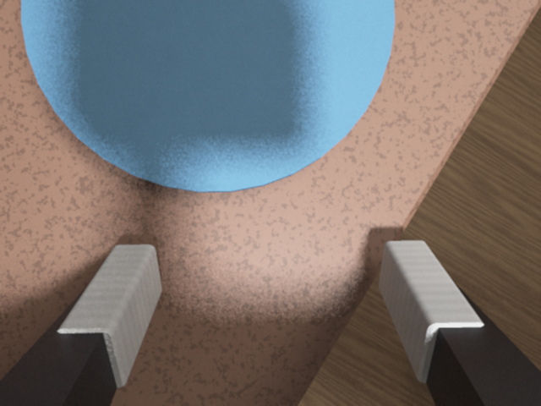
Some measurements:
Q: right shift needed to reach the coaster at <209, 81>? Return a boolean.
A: false
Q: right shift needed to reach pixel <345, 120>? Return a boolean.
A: true
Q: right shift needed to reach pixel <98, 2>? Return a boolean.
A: false
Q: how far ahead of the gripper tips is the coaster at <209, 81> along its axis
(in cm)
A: approx. 2.3 cm
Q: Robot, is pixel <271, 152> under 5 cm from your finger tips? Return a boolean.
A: true
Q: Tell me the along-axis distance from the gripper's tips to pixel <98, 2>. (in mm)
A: approx. 31 mm
